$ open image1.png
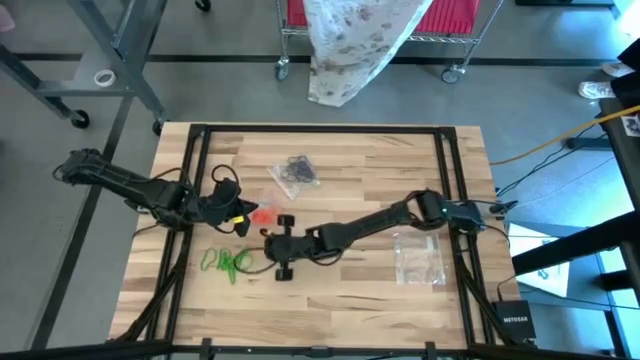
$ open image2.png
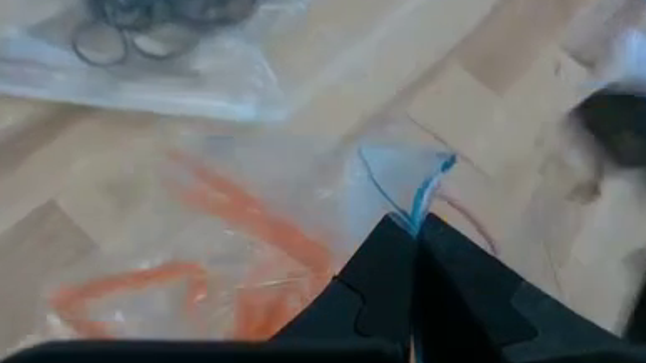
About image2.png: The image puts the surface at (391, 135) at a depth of 32.1 cm.
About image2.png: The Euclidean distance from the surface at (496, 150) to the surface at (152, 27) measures 21.8 cm.
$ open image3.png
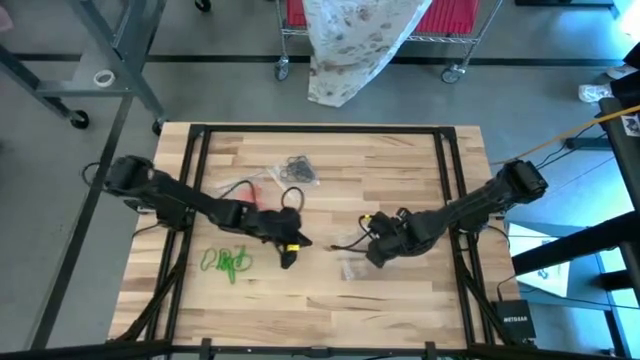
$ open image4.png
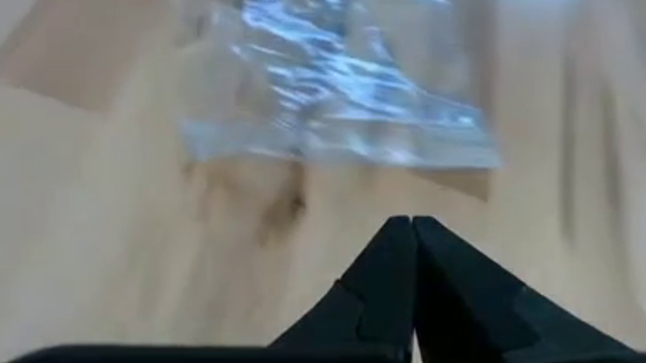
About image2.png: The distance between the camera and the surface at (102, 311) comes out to 24.2 cm.
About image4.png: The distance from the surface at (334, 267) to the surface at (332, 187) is 3.5 cm.
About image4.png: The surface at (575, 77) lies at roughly 32.7 cm from the camera.
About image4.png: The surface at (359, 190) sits 23.9 cm from the camera.
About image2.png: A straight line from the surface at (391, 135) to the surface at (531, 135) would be 10.1 cm long.
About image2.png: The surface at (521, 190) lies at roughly 32.8 cm from the camera.
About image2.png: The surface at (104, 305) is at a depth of 24.4 cm.
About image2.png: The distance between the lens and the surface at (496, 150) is 33.6 cm.
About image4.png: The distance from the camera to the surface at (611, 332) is 25.2 cm.
